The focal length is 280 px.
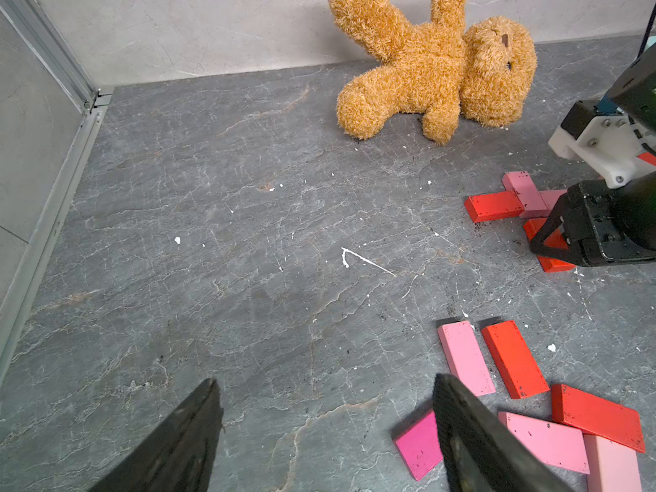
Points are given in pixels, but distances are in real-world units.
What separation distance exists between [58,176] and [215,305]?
382 millimetres

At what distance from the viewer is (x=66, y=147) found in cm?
46.9

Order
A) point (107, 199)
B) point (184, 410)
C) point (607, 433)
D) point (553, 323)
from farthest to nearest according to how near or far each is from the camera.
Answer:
1. point (107, 199)
2. point (553, 323)
3. point (607, 433)
4. point (184, 410)

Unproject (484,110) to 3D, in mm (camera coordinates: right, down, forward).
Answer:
(231, -187, 406)

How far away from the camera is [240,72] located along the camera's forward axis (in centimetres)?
49.9

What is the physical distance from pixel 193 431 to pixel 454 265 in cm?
30.3

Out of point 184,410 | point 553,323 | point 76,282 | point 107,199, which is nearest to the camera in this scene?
point 184,410

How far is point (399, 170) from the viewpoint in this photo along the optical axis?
387 millimetres

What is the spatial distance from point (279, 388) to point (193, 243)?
188 millimetres

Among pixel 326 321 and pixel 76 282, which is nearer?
pixel 326 321

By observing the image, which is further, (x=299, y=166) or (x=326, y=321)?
(x=299, y=166)

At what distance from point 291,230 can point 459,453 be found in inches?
11.38

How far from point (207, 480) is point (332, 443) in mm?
185

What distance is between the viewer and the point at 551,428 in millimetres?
237

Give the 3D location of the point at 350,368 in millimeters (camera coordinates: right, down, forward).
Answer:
(21, 110, 272)

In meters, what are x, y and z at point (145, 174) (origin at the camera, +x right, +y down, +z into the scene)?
(-0.256, -0.094, 0.390)

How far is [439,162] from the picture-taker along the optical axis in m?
0.393

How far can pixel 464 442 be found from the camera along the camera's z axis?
0.241 ft

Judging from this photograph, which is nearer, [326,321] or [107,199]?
[326,321]

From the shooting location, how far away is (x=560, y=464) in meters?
0.227

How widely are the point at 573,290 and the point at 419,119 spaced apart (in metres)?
0.294

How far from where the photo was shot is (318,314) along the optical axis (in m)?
0.296

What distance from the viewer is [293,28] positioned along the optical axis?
1.595 feet
